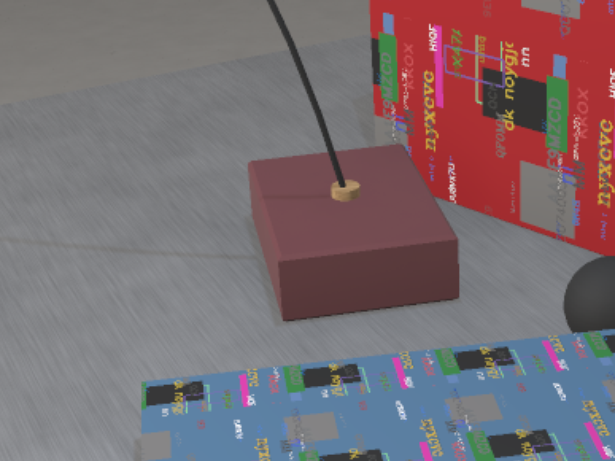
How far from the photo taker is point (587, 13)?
2.192ft

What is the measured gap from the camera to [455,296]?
677 mm

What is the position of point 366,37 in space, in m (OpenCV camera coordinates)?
(0.043, -0.140, 1.050)

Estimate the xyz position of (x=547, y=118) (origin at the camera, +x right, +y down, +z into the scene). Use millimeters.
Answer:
(118, -55, 708)

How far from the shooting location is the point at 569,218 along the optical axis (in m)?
0.719

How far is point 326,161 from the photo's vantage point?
753mm

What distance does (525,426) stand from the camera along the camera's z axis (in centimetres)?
53.4

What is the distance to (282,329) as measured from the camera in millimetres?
665

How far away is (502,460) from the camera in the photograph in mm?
515

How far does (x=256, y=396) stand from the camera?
0.566 metres
